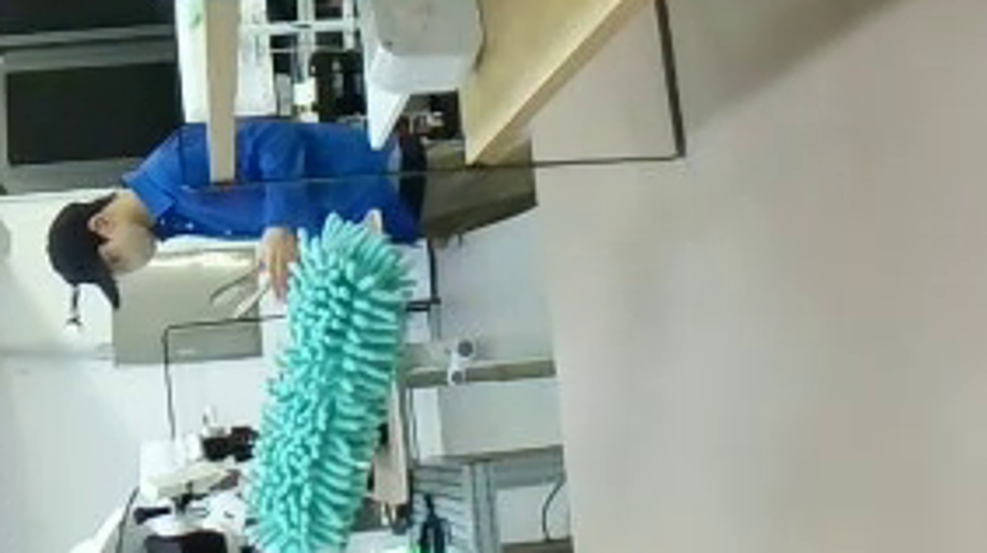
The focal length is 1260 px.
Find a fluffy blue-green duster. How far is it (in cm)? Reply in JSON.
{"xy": [344, 299], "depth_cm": 89.9}
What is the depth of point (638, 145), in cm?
99.0
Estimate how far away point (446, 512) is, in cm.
252.5
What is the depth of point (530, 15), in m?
0.672
